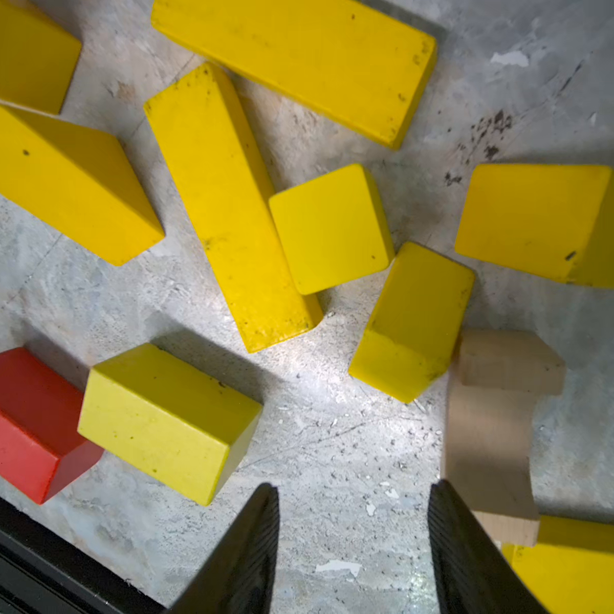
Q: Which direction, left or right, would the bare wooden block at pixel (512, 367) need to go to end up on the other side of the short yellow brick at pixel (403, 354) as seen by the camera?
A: left
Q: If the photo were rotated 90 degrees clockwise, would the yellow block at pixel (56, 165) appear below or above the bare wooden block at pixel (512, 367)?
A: above
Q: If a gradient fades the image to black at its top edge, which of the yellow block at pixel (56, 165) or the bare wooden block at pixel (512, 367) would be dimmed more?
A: the yellow block
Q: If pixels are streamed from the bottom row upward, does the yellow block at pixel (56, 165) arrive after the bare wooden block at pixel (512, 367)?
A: yes
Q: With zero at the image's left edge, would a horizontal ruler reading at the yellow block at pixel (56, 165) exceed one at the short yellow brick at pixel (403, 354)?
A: no
